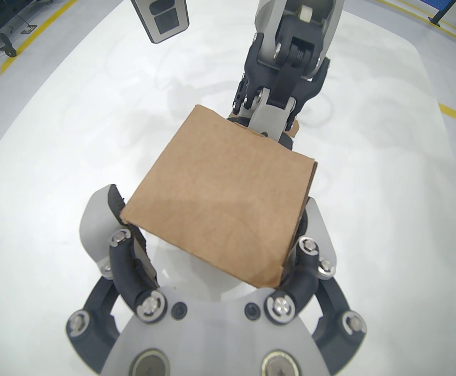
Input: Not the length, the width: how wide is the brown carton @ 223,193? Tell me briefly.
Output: Approximately 3.3 inches.
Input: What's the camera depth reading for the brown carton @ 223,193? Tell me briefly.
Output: Looks like 3.5 inches.
